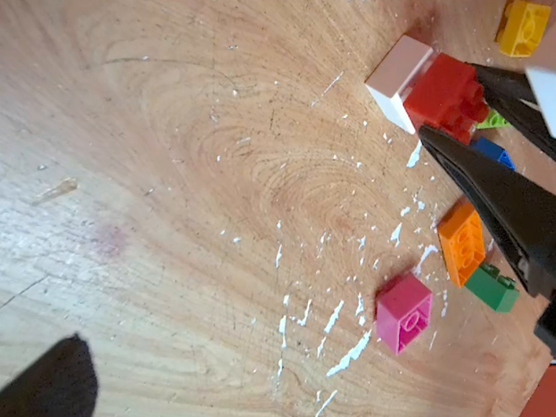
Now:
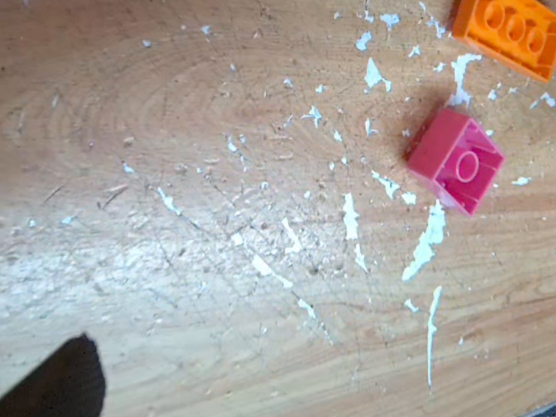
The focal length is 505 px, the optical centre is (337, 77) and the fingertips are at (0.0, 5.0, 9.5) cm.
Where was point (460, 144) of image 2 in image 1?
[419, 306]
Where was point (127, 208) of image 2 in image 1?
[262, 249]
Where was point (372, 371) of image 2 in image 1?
out of view
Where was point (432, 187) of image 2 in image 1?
[378, 321]
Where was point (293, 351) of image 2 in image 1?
[255, 394]
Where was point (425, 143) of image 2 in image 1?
[396, 292]
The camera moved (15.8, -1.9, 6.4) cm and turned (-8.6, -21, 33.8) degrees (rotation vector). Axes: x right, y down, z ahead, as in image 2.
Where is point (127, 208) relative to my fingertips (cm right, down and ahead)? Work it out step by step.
In image 1: (262, 249)
Lens distortion: small
Without the rotation = (262, 249) rotated by (8.6, 21, -33.8) degrees = (527, 136)
Shift in x = 527 − 127 = 400 px
Pixels from centre = 527 − 337 = 190 px
Depth = (focal length × move right − pixels from centre × move ahead) / shift = (505 × 15.8 − 190 × 6.4) / 400 = (7979 − 1216) / 400 = 6763 / 400 = 16.9 cm
Right of the camera ≈ -7.0 cm
Down from the camera ≈ 4.1 cm
From the fingertips = (right, down, depth) − fingertips = (-7.0, 4.1, 16.9) − (0.0, 5.0, 9.5) = (-7.0, -0.9, 7.4) cm
Between the fingers? no
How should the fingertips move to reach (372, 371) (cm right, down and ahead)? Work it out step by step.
In image 1: out of view, so can't triangulate
Estimated depth ≈ 23.9 cm
Right of the camera ≈ 1.7 cm
Down from the camera ≈ 13.1 cm
From the fingertips = (right, down, depth) − fingertips = (1.7, 13.1, 23.9) − (0.0, 5.0, 9.5) = (1.7, 8.1, 14.4) cm
Between the fingers? no
